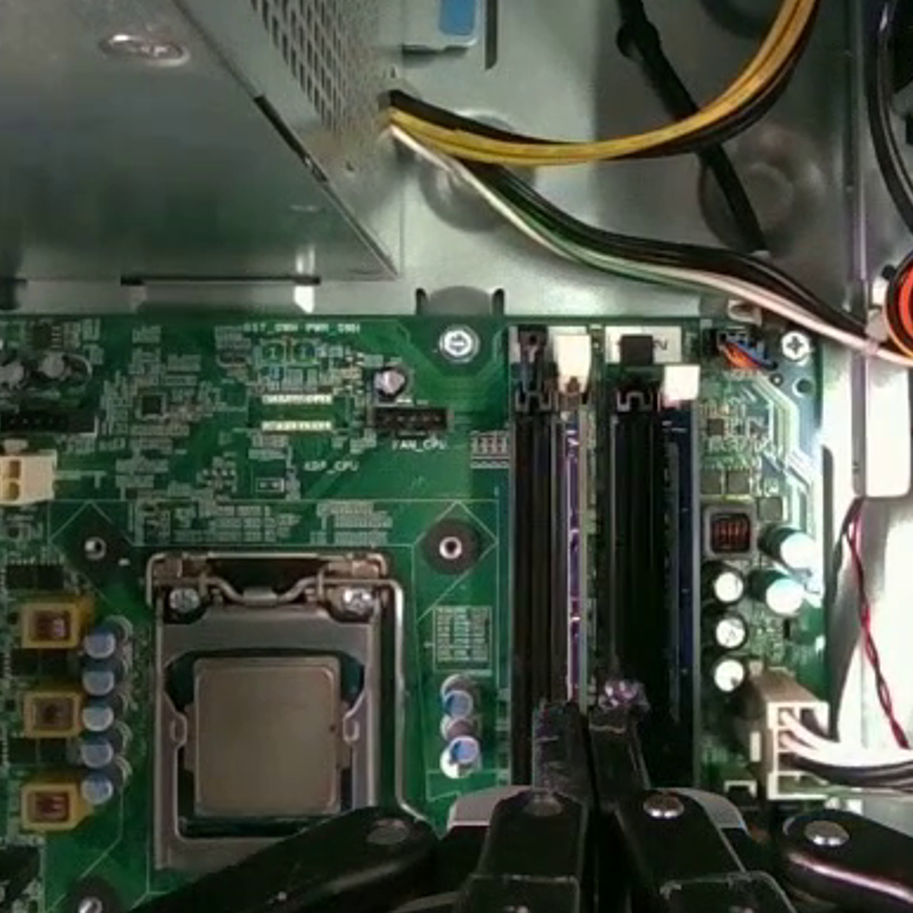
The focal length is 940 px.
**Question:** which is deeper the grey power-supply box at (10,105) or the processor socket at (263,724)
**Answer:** It's the processor socket.

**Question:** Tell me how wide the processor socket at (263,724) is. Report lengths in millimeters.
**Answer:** Roughly 31mm.

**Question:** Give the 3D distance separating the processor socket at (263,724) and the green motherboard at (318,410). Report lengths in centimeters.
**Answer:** That's roughly 6.5cm.

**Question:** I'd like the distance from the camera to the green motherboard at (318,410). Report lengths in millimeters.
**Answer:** 200mm, roughly.

